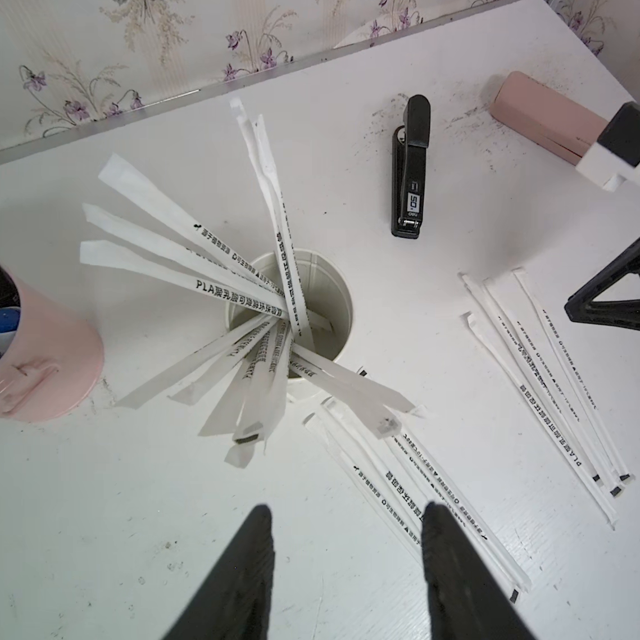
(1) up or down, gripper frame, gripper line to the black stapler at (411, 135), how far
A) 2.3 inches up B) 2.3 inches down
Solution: A)
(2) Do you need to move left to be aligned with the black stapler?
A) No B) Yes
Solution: A)
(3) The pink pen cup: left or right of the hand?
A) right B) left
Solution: B)
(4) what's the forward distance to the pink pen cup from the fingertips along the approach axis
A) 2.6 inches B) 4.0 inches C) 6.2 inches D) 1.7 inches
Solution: C)
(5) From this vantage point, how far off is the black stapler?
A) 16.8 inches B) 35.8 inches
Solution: A)
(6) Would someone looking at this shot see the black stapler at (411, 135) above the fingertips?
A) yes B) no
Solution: A)
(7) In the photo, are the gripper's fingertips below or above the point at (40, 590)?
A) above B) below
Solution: A)
